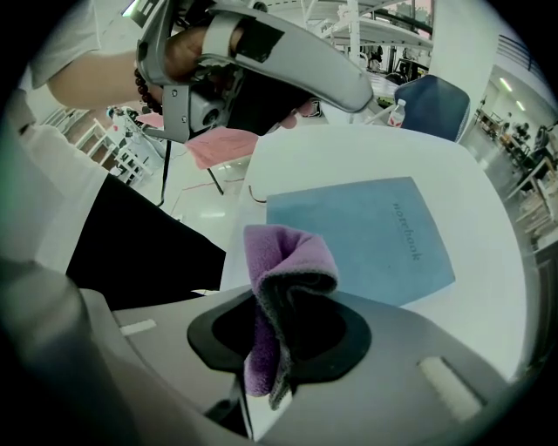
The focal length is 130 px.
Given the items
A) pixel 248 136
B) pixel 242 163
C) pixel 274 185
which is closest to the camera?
pixel 274 185

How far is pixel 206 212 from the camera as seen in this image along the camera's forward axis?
108.2cm

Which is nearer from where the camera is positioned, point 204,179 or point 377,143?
point 377,143

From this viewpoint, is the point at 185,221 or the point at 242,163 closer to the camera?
the point at 185,221

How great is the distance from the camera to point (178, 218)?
112.2cm

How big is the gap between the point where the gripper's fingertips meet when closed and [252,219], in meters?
0.081

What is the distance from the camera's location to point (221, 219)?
1010 mm

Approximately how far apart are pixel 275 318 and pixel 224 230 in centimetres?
97.5

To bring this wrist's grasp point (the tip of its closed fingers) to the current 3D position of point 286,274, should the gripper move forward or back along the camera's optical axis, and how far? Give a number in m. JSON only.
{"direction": "back", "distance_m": 0.018}

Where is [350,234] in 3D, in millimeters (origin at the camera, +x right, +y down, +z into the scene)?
(73, 16, 128)

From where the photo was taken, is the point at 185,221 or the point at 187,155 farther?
the point at 187,155

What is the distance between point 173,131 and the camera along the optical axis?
0.081m

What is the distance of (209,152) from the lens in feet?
2.540

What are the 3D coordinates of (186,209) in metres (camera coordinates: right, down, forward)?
(-0.947, -0.100, 1.154)

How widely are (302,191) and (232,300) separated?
0.143m

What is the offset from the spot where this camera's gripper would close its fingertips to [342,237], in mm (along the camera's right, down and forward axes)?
(71, -34, 22)

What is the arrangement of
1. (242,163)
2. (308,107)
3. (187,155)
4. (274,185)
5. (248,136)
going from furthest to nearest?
(187,155)
(242,163)
(248,136)
(274,185)
(308,107)

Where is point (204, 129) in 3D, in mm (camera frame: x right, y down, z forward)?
(-71, -84, 98)

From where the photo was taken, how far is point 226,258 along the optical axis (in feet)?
0.473

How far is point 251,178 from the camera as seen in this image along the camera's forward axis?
19.9 cm

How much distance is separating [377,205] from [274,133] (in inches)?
9.69

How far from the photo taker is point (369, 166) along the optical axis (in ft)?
0.560

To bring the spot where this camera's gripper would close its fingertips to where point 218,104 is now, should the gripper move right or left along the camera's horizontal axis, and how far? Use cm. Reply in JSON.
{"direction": "left", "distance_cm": 4.4}

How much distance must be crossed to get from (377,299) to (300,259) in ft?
0.291

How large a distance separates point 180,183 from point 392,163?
1.929m

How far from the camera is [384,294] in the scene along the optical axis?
95mm

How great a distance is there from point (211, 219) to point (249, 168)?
38.50 inches
